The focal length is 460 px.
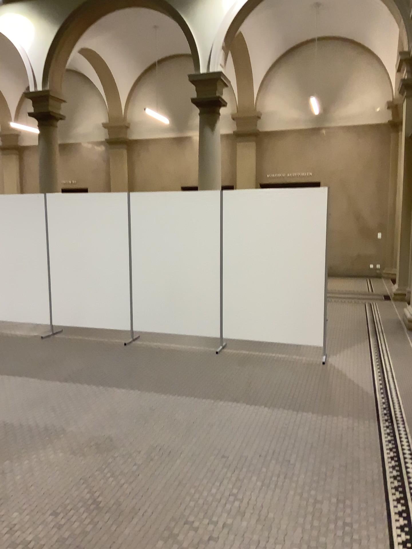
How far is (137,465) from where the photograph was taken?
294 centimetres

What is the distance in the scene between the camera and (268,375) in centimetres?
450

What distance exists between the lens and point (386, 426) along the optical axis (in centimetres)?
347

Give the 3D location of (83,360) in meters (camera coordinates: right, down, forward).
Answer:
(-1.28, 0.97, 4.84)

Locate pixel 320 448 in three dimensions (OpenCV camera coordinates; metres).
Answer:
(0.79, 1.24, 3.16)

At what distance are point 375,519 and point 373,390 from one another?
1.84 metres

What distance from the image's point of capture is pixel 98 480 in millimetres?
2773

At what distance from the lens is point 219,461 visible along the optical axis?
300cm

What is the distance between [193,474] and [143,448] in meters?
0.47

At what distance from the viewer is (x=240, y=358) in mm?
4934

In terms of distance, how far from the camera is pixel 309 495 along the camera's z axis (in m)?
2.60

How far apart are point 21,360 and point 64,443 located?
187cm

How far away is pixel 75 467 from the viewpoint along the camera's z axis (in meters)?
2.92

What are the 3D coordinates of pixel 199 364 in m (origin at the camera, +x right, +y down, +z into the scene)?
(-0.06, 1.00, 4.77)

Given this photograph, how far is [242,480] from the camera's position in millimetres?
2768
